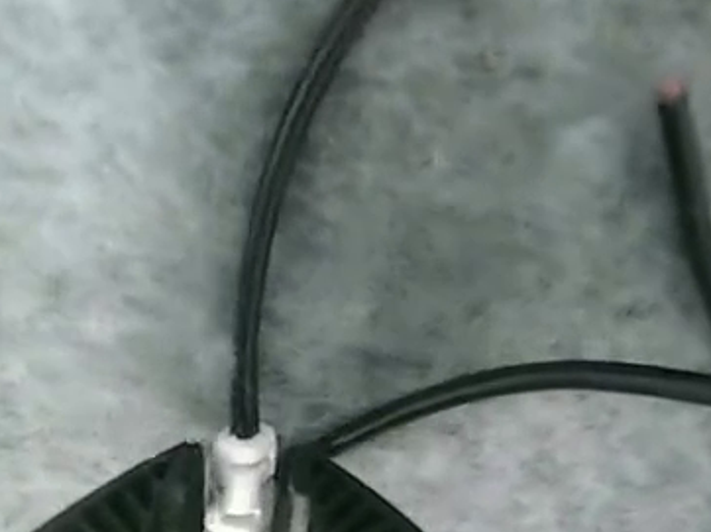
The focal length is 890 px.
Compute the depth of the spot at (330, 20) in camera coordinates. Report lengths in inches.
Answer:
About 4 inches from the camera.
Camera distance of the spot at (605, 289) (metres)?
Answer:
Depth: 0.13 metres.
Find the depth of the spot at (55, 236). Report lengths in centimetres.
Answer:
The camera is 12 centimetres from the spot at (55, 236).
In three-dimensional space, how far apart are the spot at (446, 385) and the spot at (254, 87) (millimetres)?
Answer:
About 50 millimetres, straight-line.
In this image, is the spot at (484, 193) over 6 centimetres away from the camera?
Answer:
yes
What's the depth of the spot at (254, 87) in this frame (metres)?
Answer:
I'd estimate 0.11 metres.
